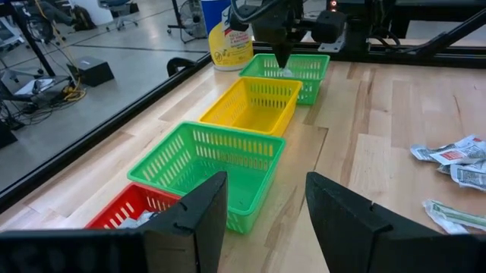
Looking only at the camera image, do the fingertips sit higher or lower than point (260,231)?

In the camera image, the fingertips appear higher than point (260,231).

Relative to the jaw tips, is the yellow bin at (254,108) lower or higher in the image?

The yellow bin at (254,108) is higher in the image.

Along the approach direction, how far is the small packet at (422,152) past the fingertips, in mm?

Roughly 194 millimetres ahead of the tips.

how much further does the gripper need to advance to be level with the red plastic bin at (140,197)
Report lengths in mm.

That'd be 126 millimetres.

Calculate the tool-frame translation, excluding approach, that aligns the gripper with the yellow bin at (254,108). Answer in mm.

The gripper should go 5 millimetres right and 47 millimetres down.

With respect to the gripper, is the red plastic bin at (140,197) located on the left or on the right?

Left.

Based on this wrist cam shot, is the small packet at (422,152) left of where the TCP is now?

no

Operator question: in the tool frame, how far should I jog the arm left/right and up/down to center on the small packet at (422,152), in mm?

Move 218 millimetres right and 69 millimetres down.

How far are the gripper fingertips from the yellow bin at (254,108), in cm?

34.9 centimetres.

